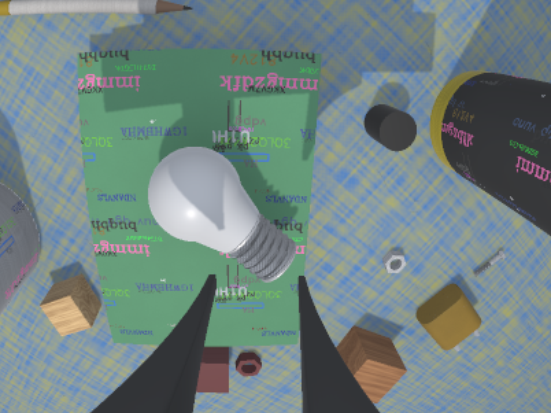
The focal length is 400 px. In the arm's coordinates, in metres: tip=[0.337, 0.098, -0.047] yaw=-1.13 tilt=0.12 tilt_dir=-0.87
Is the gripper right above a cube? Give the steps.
Cube: at (214, 369)
Going straight down, the gripper lands at: (252, 241)
Error right in the image ≈ -0.026 m
Error up in the image ≈ -0.102 m
Image right, in the arm's axes = (cos(yaw), sin(yaw)) = (cos(-1.13), sin(-1.13)) = (0.427, -0.904)
Image up, in the arm's axes = (-sin(yaw), cos(yaw)) = (0.904, 0.427)
Move = error right × image right + error up × image up = -0.026 × (0.427, -0.904) + (-0.102) × (0.904, 0.427) = (-0.103, -0.020) m
Target = tip + move = (0.337, 0.098) + (-0.103, -0.020) = (0.234, 0.078) m
Length of the move = √((-0.103)² + (-0.020)²) = 0.105 m
Lined up (within 0.02 m)? 0.105 ≥ 0.02, so no
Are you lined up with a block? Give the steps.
Block: at (71, 305)
Going straight down, the gripper lands at: (252, 241)
Error right in the image ≈ -0.109 m
Error up in the image ≈ -0.053 m
Image right, in the arm's axes = (cos(yaw), sin(yaw)) = (cos(-1.13), sin(-1.13)) = (0.427, -0.904)
Image up, in the arm's axes = (-sin(yaw), cos(yaw)) = (0.904, 0.427)
Move = error right × image right + error up × image up = -0.109 × (0.427, -0.904) + (-0.053) × (0.904, 0.427) = (-0.094, 0.076) m
Target = tip + move = (0.337, 0.098) + (-0.094, 0.076) = (0.243, 0.174) m
Length of the move = √((-0.094)² + 0.076²) = 0.121 m
Lined up (within 0.02 m)? 0.121 ≥ 0.02, so no
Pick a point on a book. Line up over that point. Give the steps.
Book: at (225, 118)
Going straight down, the gripper lands at: (252, 241)
Error right in the image ≈ -0.011 m
Error up in the image ≈ 0.049 m
Image right, in the arm's axes = (cos(yaw), sin(yaw)) = (cos(-1.13), sin(-1.13)) = (0.427, -0.904)
Image up, in the arm's axes = (-sin(yaw), cos(yaw)) = (0.904, 0.427)
Move = error right × image right + error up × image up = -0.011 × (0.427, -0.904) + 0.049 × (0.904, 0.427) = (0.040, 0.031) m
Target = tip + move = (0.337, 0.098) + (0.040, 0.031) = (0.377, 0.129) m
Length of the move = √(0.040² + 0.031²) = 0.051 m
Lined up before moving (within 0.02 m)? 0.051 ≥ 0.02, so no
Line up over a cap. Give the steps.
Cap: at (391, 126)
Going straight down, the gripper lands at: (252, 241)
Error right in the image ≈ 0.070 m
Error up in the image ≈ 0.047 m
Image right, in the arm's axes = (cos(yaw), sin(yaw)) = (cos(-1.13), sin(-1.13)) = (0.427, -0.904)
Image up, in the arm's axes = (-sin(yaw), cos(yaw)) = (0.904, 0.427)
Move = error right × image right + error up × image up = 0.070 × (0.427, -0.904) + 0.047 × (0.904, 0.427) = (0.072, -0.043) m
Target = tip + move = (0.337, 0.098) + (0.072, -0.043) = (0.409, 0.055) m
Length of the move = √(0.072² + (-0.043)²) = 0.084 m
Lined up before moving (within 0.02 m)? 0.084 ≥ 0.02, so no
